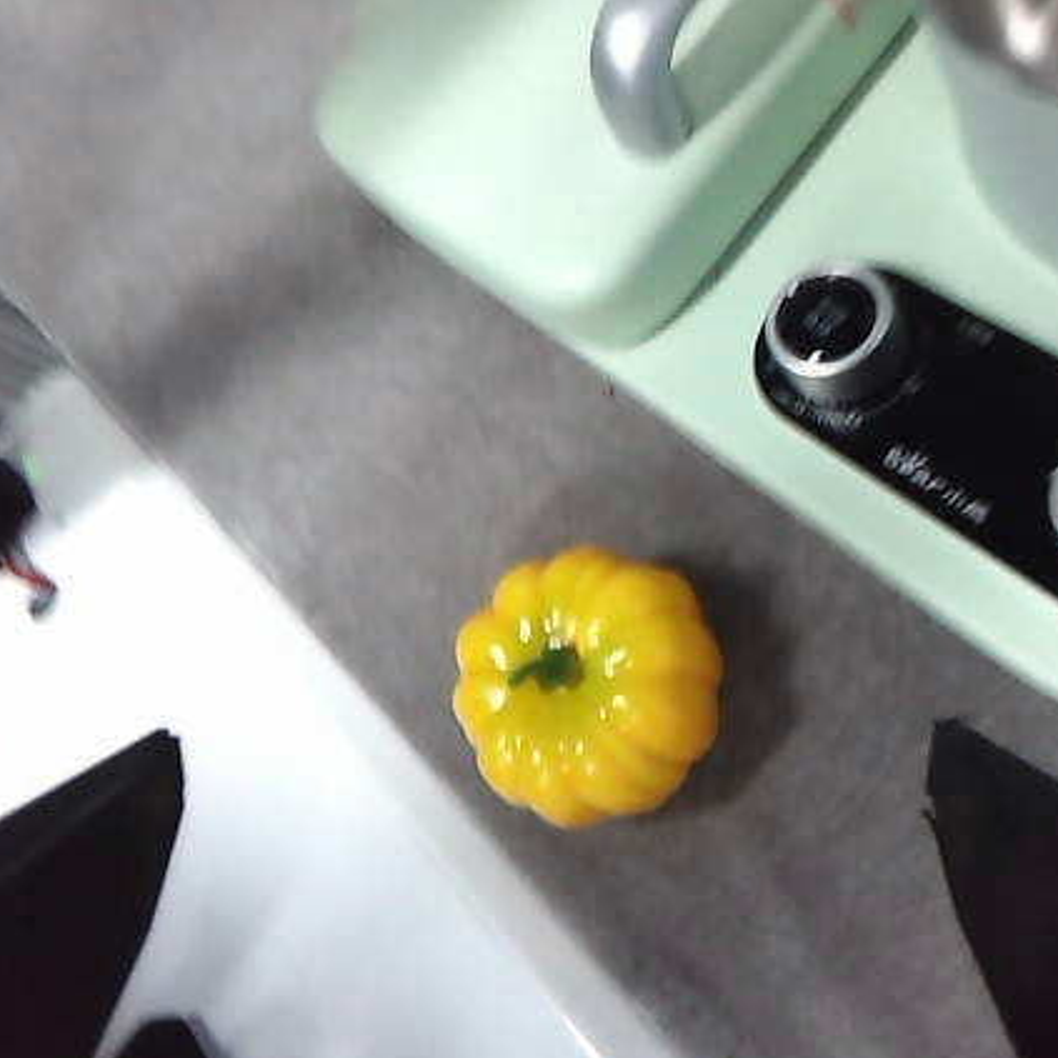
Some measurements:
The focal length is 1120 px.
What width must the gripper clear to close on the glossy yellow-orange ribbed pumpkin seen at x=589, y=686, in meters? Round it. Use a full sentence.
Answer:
To grasp the glossy yellow-orange ribbed pumpkin seen at x=589, y=686, the gripper must open about 0.08 m.
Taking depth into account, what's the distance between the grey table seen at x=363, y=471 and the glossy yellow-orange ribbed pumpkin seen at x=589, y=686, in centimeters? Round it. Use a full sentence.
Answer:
Measured in 3D, the distance from the grey table seen at x=363, y=471 to the glossy yellow-orange ribbed pumpkin seen at x=589, y=686 is 17 cm.
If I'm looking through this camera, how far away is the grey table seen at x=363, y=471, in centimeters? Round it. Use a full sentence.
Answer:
Relative to the camera, the grey table seen at x=363, y=471 sits at a depth of 45 cm.
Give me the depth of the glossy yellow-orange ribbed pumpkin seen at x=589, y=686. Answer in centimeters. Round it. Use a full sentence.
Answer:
The distance from the camera to the glossy yellow-orange ribbed pumpkin seen at x=589, y=686 is 32 cm.
